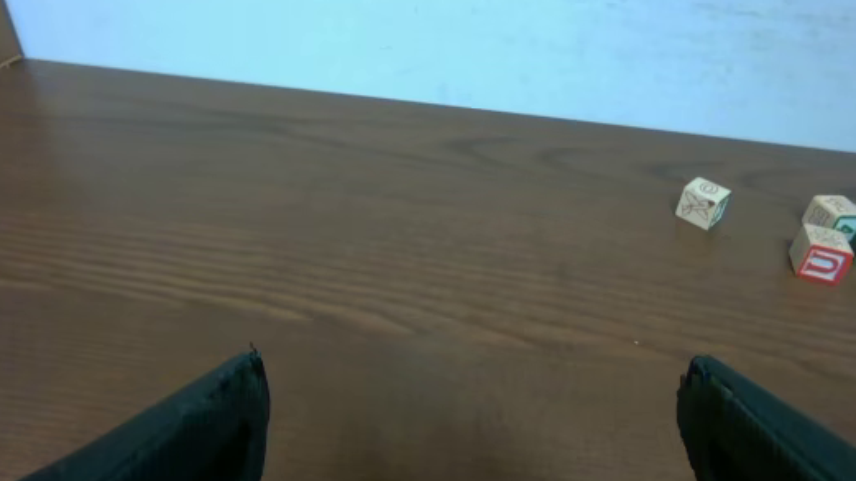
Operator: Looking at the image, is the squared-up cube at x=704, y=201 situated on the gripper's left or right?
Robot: right
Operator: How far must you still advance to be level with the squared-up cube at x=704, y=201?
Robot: 31.9 cm
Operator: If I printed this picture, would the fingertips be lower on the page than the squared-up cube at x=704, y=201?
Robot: yes
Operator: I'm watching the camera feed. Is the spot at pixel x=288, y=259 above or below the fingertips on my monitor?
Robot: above
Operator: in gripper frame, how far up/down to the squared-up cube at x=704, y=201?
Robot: down: 12.4 cm
